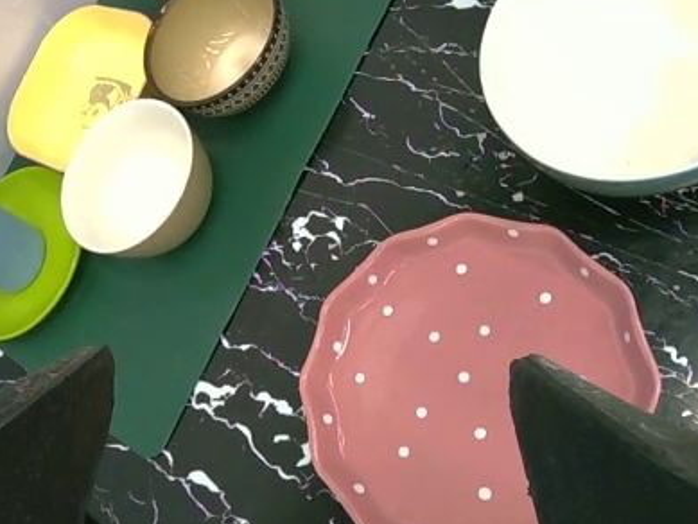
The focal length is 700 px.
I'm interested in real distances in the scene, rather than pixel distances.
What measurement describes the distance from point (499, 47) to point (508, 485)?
235 mm

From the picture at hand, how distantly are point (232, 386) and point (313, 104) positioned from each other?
208 millimetres

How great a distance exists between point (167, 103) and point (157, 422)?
8.97 inches

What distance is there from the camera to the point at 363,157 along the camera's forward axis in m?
0.480

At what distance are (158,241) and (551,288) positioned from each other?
25.3 cm

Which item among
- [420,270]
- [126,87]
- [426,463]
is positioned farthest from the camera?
[126,87]

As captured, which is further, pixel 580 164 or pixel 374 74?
pixel 374 74

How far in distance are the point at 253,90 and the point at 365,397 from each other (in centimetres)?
22.1

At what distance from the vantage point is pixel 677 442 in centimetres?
9.8

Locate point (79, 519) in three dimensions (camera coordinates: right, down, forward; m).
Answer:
(-0.051, 0.049, 0.130)

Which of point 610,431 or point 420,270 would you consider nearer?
point 610,431

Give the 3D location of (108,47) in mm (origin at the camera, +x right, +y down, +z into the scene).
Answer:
(-208, -185, 598)

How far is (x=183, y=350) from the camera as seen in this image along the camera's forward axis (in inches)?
19.32

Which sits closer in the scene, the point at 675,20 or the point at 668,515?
the point at 668,515

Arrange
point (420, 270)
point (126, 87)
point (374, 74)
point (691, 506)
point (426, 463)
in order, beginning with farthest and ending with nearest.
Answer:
point (126, 87) > point (374, 74) > point (420, 270) > point (426, 463) > point (691, 506)

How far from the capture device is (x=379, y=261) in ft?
1.408

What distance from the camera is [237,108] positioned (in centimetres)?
49.0

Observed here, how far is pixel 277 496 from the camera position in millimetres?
432

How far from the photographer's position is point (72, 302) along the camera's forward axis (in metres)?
0.546

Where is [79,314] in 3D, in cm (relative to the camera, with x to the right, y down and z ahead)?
(-21.2, 4.2, 53.9)

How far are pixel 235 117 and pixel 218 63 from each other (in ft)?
0.139

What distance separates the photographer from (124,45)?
588 millimetres

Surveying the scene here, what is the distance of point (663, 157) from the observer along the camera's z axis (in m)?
0.387
